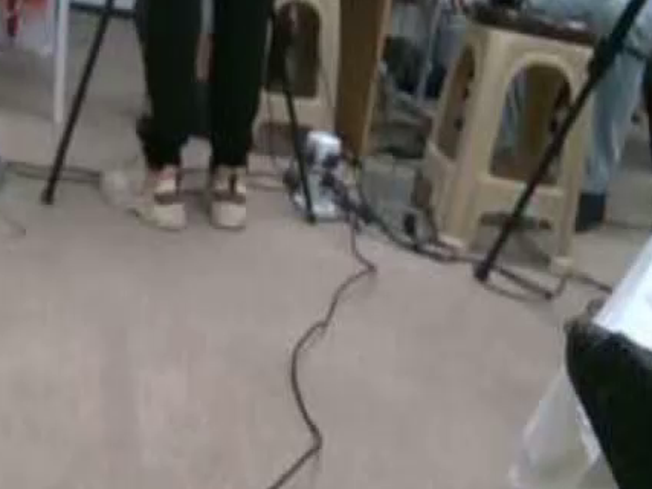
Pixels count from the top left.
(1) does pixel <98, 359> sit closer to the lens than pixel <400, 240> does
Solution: yes
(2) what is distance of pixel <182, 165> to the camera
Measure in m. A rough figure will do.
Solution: 2.0 m
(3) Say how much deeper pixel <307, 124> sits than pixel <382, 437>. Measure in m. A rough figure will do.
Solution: 1.4 m
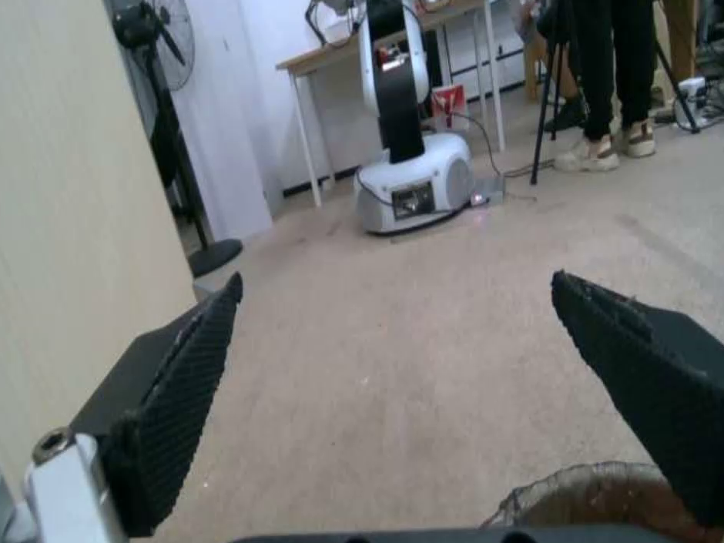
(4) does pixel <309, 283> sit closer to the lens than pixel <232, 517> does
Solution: no
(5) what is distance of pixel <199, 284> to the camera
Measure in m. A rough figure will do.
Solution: 1.9 m
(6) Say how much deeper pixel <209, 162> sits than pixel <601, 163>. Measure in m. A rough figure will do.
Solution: 0.7 m
